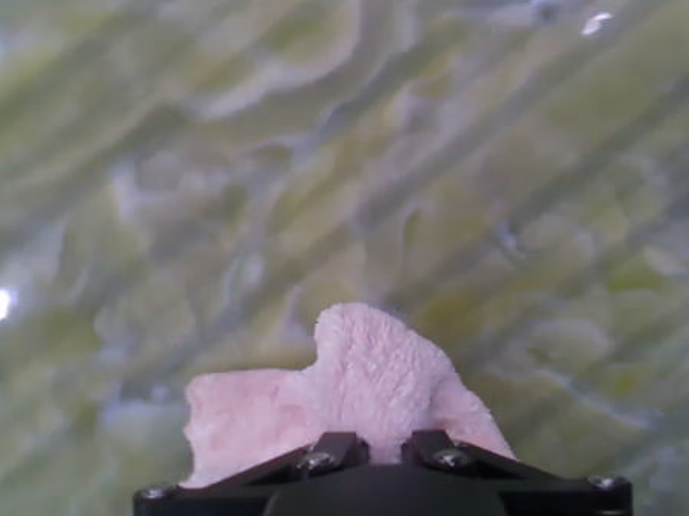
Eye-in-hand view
<question>What is the true 3D distance from the spot at pixel (x=461, y=90) to the wavy green table @ (x=640, y=210)?</question>
<answer>9.4 centimetres</answer>
<question>What's the distance between the spot at pixel (x=230, y=359) and the spot at pixel (x=114, y=53)?</question>
<answer>13.2 centimetres</answer>
<question>How far is the wavy green table @ (x=640, y=210) from where the picture was taken?</question>
<answer>29.3 centimetres</answer>
<question>In this picture, how far from the camera is the spot at pixel (x=242, y=205)?</question>
<answer>29.2 centimetres</answer>
